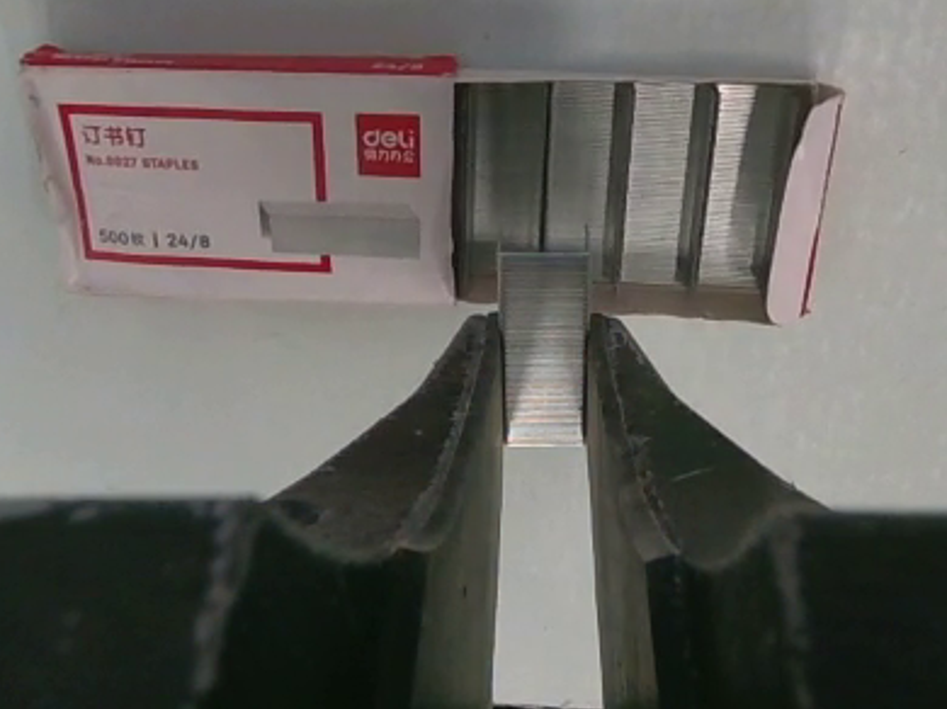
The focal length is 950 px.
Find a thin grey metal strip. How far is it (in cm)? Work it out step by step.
Pixel: (547, 287)
Opposite edges: (543, 253), (543, 445)
Apparent size = 445 - 253 = 192 px
Actual size ~ 2.9 cm
Depth = focal length * actual size / apparent size = 950 * 2.9 / 192 = 14.3 cm
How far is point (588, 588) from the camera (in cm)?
19.1
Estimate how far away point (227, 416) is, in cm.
18.0
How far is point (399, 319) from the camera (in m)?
0.171
